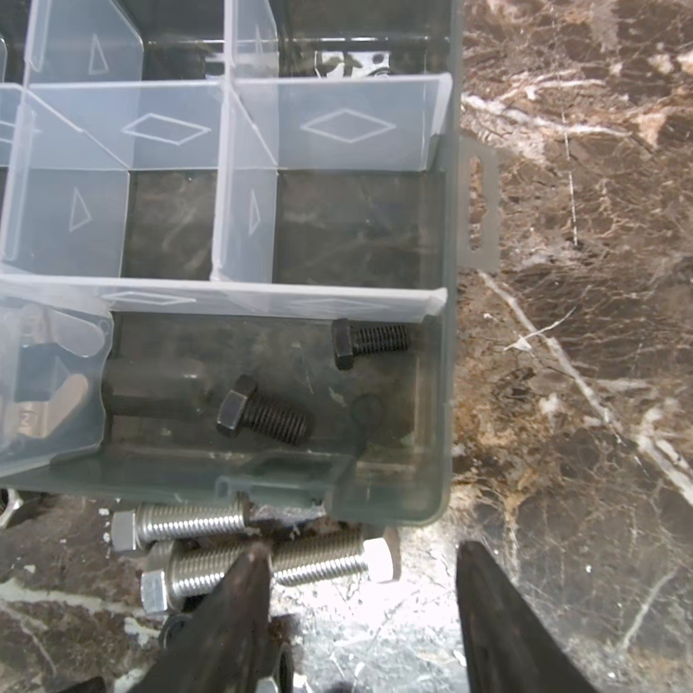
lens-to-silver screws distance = 157 mm
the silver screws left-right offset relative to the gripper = Left by 72 mm
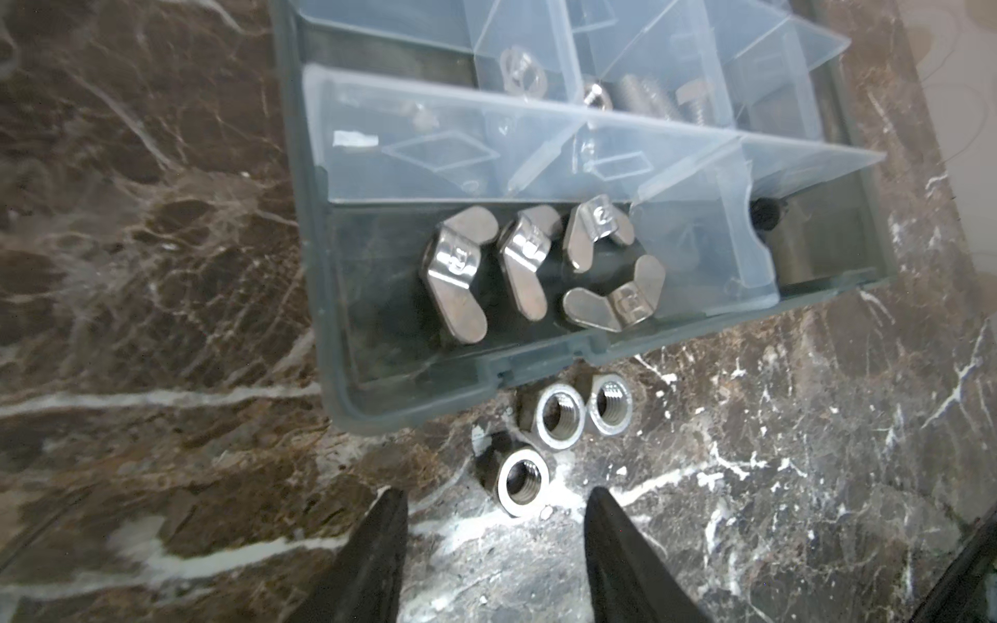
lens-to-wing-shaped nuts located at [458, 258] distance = 119 mm
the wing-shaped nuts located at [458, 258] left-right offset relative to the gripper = Left by 11 mm
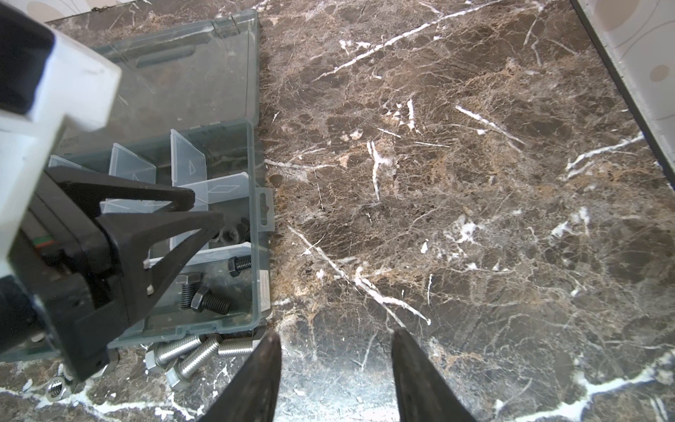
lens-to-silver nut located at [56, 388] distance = 246 mm
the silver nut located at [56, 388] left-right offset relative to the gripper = Left by 290 mm
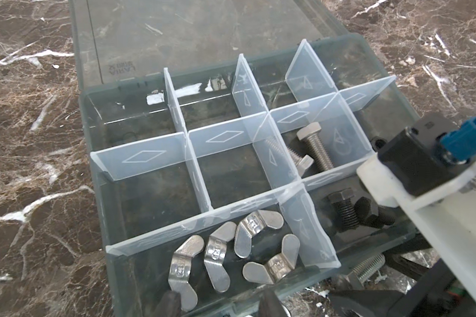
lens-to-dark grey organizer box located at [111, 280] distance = 165 mm
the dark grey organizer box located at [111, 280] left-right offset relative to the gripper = Left by 69 mm
